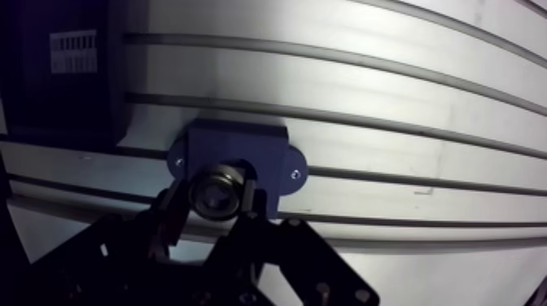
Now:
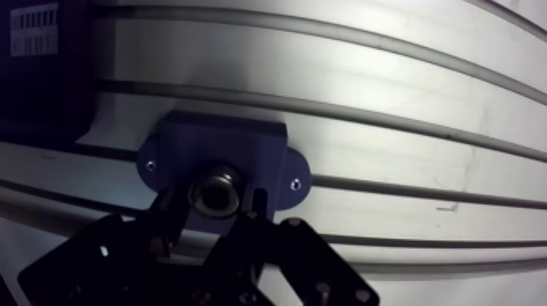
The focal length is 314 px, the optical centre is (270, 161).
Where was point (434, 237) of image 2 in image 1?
[413, 217]
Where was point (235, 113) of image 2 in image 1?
[247, 119]
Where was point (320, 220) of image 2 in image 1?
[315, 203]
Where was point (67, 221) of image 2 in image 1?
[101, 213]
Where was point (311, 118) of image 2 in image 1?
[307, 122]
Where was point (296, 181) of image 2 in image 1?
[296, 172]
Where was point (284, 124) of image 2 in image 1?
[285, 127]
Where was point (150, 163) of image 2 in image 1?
[179, 160]
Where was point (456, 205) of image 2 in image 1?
[431, 190]
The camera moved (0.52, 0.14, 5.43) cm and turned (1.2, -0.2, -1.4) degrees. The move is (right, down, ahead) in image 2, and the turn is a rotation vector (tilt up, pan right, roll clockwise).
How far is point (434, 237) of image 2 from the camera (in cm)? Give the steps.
Same point in image 1: (413, 217)
Lens distortion: too large to triangulate
Estimated depth ≈ 23.7 cm
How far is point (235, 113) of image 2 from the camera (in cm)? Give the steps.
Same point in image 1: (247, 119)
Lens distortion: small
Corrected for the turn = (247, 119) rotated by (-1.2, 0.2, 1.4) degrees = (249, 125)
Shift in x = 249 − 235 = 14 px
Pixels from centre = 249 − 270 = -21 px
Depth = (focal length × move right − pixels from centre × move ahead) ÷ shift = (314 × 0.52 − (-21) × 5.43) ÷ 14 = (163.28 − (-114.03)) ÷ 14 = 277.31 ÷ 14 = 19.8 cm
